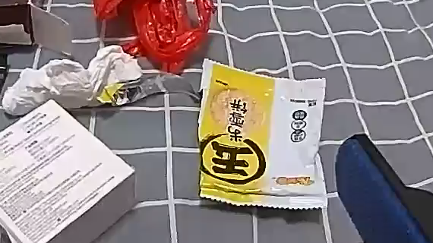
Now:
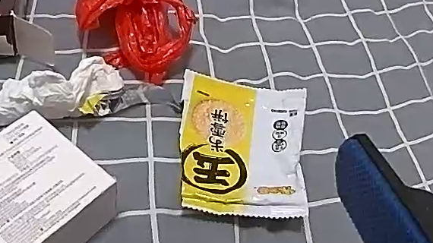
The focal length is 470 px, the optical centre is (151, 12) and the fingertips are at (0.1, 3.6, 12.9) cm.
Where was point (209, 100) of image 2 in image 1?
[227, 90]
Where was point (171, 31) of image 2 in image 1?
[189, 20]
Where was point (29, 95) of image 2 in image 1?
[46, 84]
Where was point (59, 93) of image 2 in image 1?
[77, 82]
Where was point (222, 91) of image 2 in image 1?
[241, 80]
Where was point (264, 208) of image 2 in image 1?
[283, 199]
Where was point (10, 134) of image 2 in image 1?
[27, 123]
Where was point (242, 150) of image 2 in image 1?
[261, 140]
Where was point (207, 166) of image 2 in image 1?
[226, 156]
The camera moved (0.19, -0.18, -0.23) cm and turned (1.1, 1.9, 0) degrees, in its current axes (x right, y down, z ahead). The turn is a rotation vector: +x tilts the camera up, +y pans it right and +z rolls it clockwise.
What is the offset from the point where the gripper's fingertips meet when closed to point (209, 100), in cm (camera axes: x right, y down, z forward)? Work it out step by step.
Match in image 1: (227, 90)
Lens distortion: small
Without the rotation = (227, 90) rotated by (-1.1, -1.9, 0) degrees = (211, 99)
Shift in x = 211 − 209 = 2 px, too small to triangulate
Depth ≈ 31.9 cm
Right of the camera = (x − centre x) × depth ÷ focal length = (209 − 151) × 31.9 ÷ 470 = 3.9 cm
Down from the camera = (y − centre y) × depth ÷ focal length = (100 − 12) × 31.9 ÷ 470 = 6.0 cm
From the fingertips = (right, down, depth) − fingertips = (3.9, 6.0, 31.9) − (0.1, 3.6, 12.9) = (3.8, 2.4, 19.0) cm
Would closing now pinch that exact spot? no
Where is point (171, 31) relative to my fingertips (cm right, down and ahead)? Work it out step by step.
Match in image 1: (189, 20)
Lens distortion: small
Without the rotation = (189, 20) rotated by (-1.1, -1.9, 0) degrees = (173, 29)
Shift in x = 173 − 171 = 2 px, too small to triangulate
Depth ≈ 36.8 cm
Right of the camera = (x − centre x) × depth ÷ focal length = (171 − 151) × 36.8 ÷ 470 = 1.6 cm
Down from the camera = (y − centre y) × depth ÷ focal length = (31 − 12) × 36.8 ÷ 470 = 1.5 cm
From the fingertips = (right, down, depth) − fingertips = (1.6, 1.5, 36.8) − (0.1, 3.6, 12.9) = (1.5, -2.1, 23.9) cm
Would closing now pinch that exact spot? no
